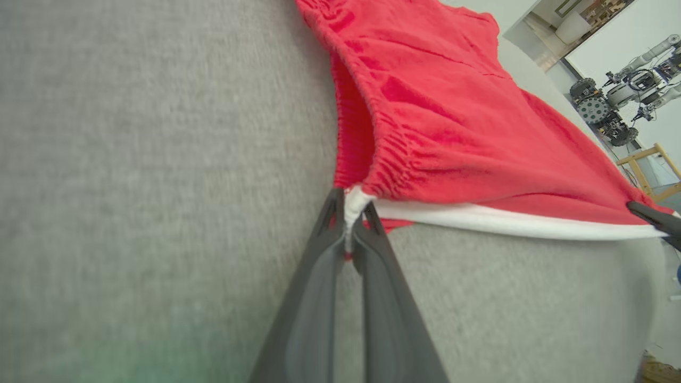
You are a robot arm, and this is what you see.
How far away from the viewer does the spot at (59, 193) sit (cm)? I'd say 6.3 cm.
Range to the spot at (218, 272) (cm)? 7.2 cm from the camera.
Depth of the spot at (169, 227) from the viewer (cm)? Maybe 7.1 cm.
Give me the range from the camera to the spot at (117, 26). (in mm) Looks like 92 mm.
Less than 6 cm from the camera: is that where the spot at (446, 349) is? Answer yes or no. No
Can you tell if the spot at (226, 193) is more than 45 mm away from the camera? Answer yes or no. Yes
